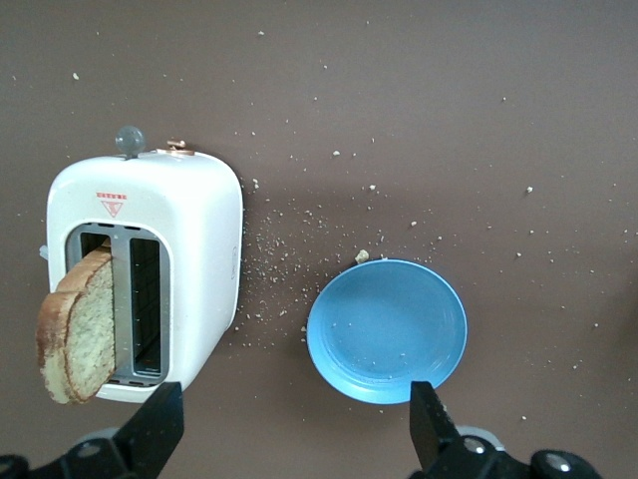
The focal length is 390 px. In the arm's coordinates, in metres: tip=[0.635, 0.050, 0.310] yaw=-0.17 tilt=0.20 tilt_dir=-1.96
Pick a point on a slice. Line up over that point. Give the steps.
Slice: pixel (76, 324)
Going straight down, the gripper lands at: (324, 223)
Error right in the picture ≈ -0.171 m
Error up in the picture ≈ -0.022 m
Picture right, in the arm's axes = (cos(yaw), sin(yaw)) = (cos(-0.17), sin(-0.17)) = (0.986, -0.169)
Picture up, in the arm's axes = (-sin(yaw), cos(yaw)) = (0.169, 0.986)
Move = error right × picture right + error up × picture up = -0.171 × (0.986, -0.169) + (-0.022) × (0.169, 0.986) = (-0.172, 0.007) m
Goal = tip + move = (0.635, 0.050) + (-0.172, 0.007) = (0.463, 0.057) m
Distance to move = √((-0.172)² + 0.007²) = 0.172 m
Lined up to begin with (within 0.02 m)? 0.172 ≥ 0.02, so no
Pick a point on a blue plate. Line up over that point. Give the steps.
Blue plate: pixel (389, 323)
Going straight down, the gripper lands at: (324, 223)
Error right in the picture ≈ 0.080 m
Error up in the picture ≈ -0.130 m
Picture right, in the arm's axes = (cos(yaw), sin(yaw)) = (cos(-0.17), sin(-0.17)) = (0.986, -0.169)
Picture up, in the arm's axes = (-sin(yaw), cos(yaw)) = (0.169, 0.986)
Move = error right × picture right + error up × picture up = 0.080 × (0.986, -0.169) + (-0.130) × (0.169, 0.986) = (0.057, -0.142) m
Goal = tip + move = (0.635, 0.050) + (0.057, -0.142) = (0.692, -0.092) m
Distance to move = √(0.057² + (-0.142)²) = 0.153 m
Lined up to begin with (within 0.02 m)? 0.153 ≥ 0.02, so no
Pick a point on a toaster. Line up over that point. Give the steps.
Toaster: pixel (166, 209)
Going straight down, the gripper lands at: (324, 223)
Error right in the picture ≈ -0.117 m
Error up in the picture ≈ 0.051 m
Picture right, in the arm's axes = (cos(yaw), sin(yaw)) = (cos(-0.17), sin(-0.17)) = (0.986, -0.169)
Picture up, in the arm's axes = (-sin(yaw), cos(yaw)) = (0.169, 0.986)
Move = error right × picture right + error up × picture up = -0.117 × (0.986, -0.169) + 0.051 × (0.169, 0.986) = (-0.107, 0.070) m
Goal = tip + move = (0.635, 0.050) + (-0.107, 0.070) = (0.528, 0.120) m
Distance to move = √((-0.107)² + 0.070²) = 0.128 m
Lined up to begin with (within 0.02 m)? 0.128 ≥ 0.02, so no
